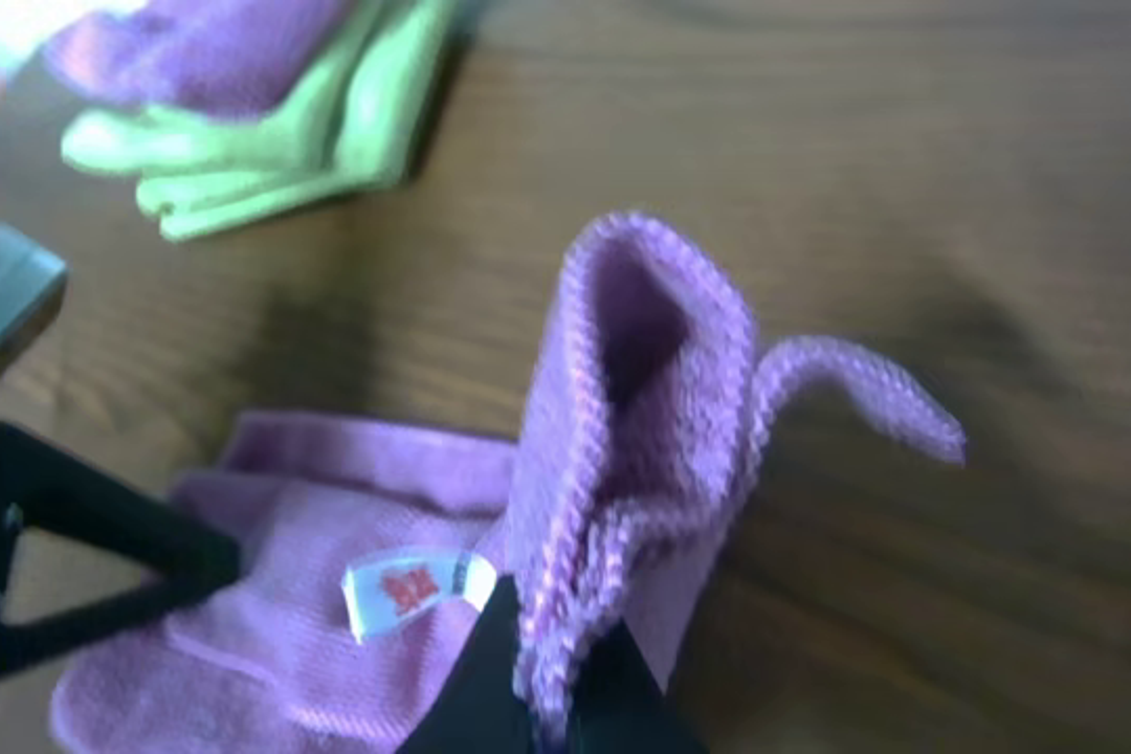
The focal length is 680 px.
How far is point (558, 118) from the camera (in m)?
0.28
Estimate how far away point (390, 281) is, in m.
0.28
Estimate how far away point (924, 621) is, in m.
0.15
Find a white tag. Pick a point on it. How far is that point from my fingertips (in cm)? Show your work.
Where the fingertips would meet: pixel (535, 623), depth: about 9.5 cm
White tag: pixel (401, 583), depth: about 19.4 cm
Forward = object depth - fingertip depth = 19.4 - 9.5 = 9.9 cm
Right of the fingertips: about -3.9 cm
Down from the fingertips: about 2.5 cm
Distance = sqrt(forward^2 + right^2 + down^2) = sqrt(9.9^2 + (-3.9)^2 + 2.5^2) = 10.9 cm
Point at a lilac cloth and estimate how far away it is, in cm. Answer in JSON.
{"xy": [204, 55], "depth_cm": 27.5}
